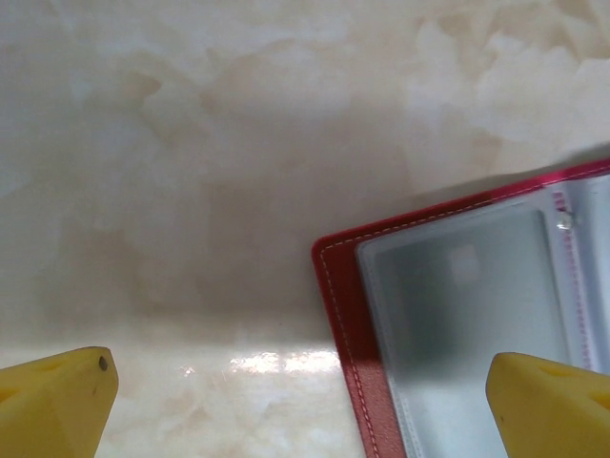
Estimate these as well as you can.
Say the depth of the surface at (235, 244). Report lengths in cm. About 11.9 cm.
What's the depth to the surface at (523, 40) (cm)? Depth: 11.3 cm.
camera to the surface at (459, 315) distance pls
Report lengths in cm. I'd say 12.4 cm.
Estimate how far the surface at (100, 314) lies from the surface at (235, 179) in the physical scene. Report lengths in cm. I get 6.2 cm.
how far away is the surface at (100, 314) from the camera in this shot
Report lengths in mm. 121 mm.
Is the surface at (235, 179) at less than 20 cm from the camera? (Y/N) Y.
